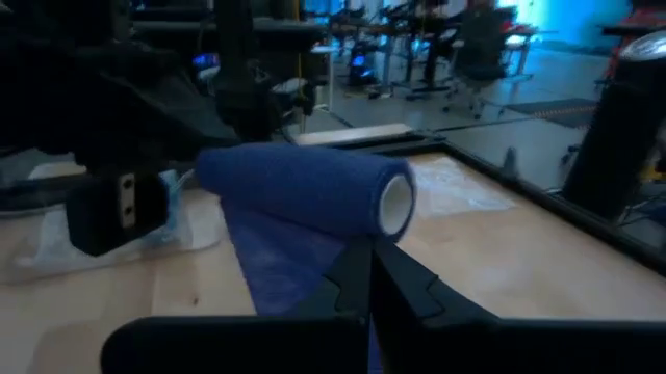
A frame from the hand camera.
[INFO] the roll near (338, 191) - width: 0.030 m
